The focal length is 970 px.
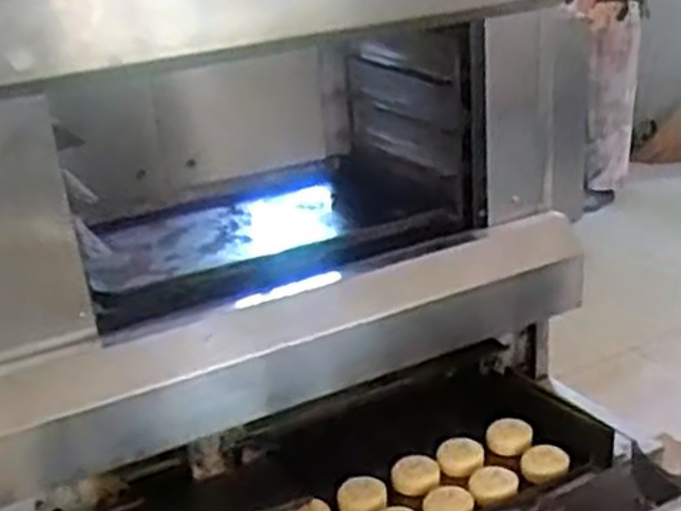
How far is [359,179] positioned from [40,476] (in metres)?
0.803

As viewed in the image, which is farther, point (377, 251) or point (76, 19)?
point (377, 251)

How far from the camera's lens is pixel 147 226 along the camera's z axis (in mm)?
1647

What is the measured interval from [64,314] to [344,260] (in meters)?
0.522

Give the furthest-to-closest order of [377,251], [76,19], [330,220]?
1. [330,220]
2. [377,251]
3. [76,19]

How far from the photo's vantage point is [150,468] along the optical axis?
4.522 feet

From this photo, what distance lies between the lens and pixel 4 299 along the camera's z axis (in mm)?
1202

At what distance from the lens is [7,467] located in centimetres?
135.5

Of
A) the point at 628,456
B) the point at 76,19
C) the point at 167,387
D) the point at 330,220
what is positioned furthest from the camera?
the point at 330,220

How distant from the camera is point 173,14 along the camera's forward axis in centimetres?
124.6

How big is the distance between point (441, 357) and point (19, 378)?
0.683 m

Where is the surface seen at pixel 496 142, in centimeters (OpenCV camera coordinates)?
(24.9, -17.6, 154.9)

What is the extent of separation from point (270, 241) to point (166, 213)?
7.30 inches

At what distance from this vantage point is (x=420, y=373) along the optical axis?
1604 millimetres

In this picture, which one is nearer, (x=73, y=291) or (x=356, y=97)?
(x=73, y=291)

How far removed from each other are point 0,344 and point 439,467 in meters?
0.635

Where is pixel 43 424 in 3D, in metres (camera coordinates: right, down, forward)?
(-0.405, 0.234, 1.333)

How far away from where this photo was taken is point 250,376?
1.362 metres

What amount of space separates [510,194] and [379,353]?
339 millimetres

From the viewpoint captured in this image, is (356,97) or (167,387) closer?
(167,387)

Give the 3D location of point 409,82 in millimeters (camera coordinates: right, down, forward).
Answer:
(125, -304, 1767)

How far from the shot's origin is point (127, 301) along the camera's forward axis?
144.1 cm

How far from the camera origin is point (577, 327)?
9.340 feet
